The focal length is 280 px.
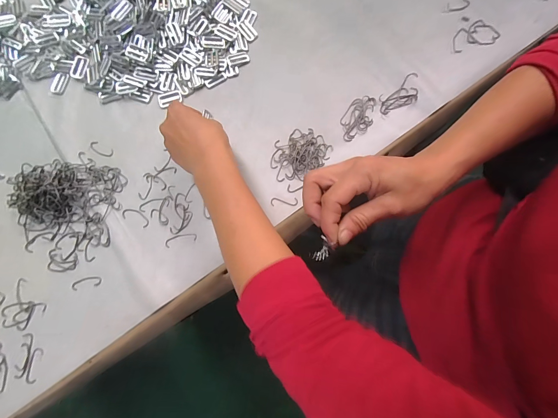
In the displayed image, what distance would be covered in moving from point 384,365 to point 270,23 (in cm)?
47.3

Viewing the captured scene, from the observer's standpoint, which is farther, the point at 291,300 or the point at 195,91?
the point at 195,91

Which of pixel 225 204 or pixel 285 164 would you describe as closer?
pixel 225 204

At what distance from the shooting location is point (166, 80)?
41.3cm

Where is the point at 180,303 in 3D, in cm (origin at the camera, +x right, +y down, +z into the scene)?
(-12.5, 11.9, 35.3)

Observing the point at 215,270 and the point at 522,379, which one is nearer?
the point at 522,379

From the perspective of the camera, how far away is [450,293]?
298 millimetres

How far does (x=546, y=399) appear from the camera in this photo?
14.3 centimetres

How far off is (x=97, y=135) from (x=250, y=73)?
0.239 meters

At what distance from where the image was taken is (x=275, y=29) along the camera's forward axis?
0.431m

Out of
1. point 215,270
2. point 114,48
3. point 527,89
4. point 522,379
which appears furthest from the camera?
point 114,48

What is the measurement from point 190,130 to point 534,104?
32.1 cm

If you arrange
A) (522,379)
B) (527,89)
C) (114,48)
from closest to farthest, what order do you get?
(522,379) < (527,89) < (114,48)

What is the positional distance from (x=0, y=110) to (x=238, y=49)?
364 millimetres

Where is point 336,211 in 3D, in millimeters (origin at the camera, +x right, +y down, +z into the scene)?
(48, 2, 234)

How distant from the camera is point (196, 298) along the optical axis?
14.18 inches

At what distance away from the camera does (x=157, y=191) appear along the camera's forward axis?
0.381 metres

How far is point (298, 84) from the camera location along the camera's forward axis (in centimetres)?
41.4

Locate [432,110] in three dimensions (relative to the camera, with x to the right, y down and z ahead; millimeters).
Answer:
(220, -141, 400)

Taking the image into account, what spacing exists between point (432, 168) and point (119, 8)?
0.473 metres

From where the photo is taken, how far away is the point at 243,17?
43.1 cm

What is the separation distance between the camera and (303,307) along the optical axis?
211mm

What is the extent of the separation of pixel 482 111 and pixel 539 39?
0.305 meters
